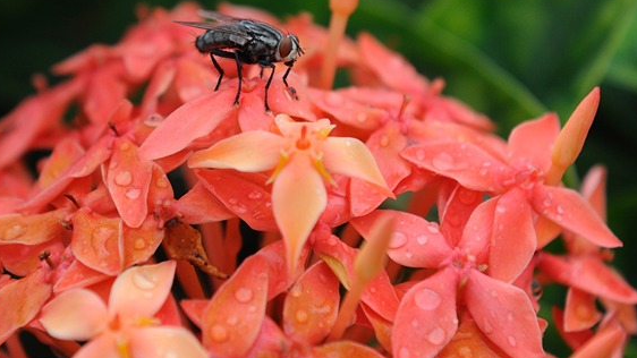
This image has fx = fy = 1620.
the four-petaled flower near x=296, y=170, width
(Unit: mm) 15
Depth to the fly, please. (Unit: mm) 129
